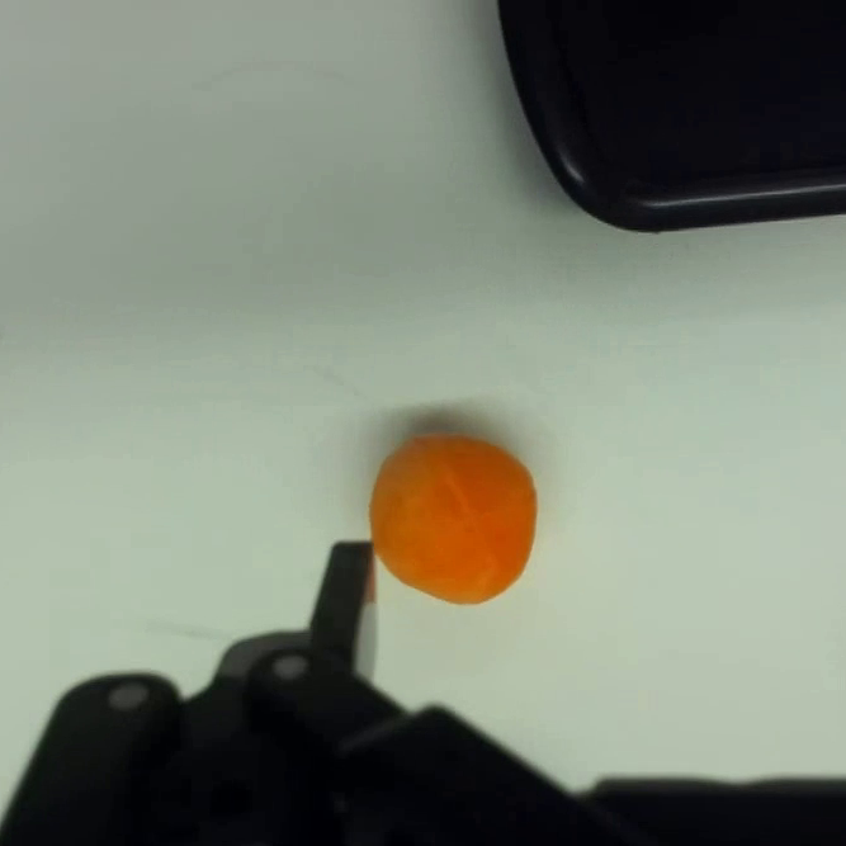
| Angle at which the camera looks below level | 82 degrees |
